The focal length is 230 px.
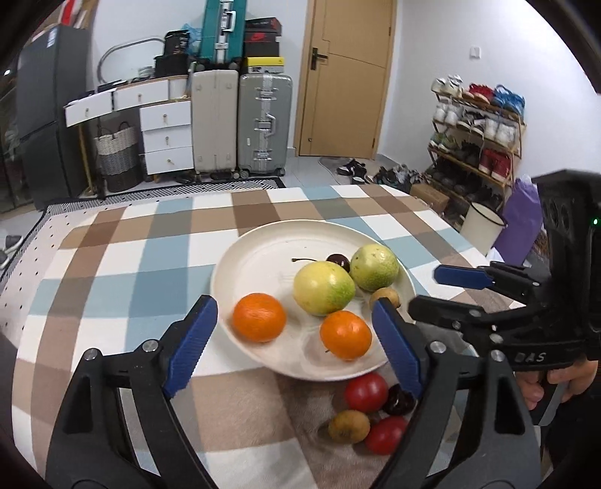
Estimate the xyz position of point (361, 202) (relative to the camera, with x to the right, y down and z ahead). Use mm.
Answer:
(124, -61, 415)

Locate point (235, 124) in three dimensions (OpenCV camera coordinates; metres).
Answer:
(-0.380, -0.719, 1.352)

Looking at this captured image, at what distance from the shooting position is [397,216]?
38.7 cm

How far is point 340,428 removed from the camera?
0.351ft

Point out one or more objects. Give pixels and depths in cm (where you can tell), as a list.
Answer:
- checked tablecloth (113, 263): 22.6 cm
- dark cherry (339, 261)
- white plate (263, 241): 26.8 cm

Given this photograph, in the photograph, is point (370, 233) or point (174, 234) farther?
point (370, 233)

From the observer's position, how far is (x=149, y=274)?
0.737ft

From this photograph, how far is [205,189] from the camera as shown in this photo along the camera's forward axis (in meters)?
1.400

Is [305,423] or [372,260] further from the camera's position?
[372,260]

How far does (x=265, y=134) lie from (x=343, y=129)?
3.314 feet

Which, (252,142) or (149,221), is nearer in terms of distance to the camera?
(149,221)

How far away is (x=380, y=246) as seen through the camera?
0.220m

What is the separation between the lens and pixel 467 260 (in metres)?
0.298

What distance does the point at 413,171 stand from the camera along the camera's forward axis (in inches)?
66.98

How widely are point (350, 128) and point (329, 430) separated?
7.745 feet

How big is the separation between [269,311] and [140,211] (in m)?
0.301

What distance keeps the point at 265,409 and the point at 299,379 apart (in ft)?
0.120

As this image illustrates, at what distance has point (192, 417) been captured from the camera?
0.117m
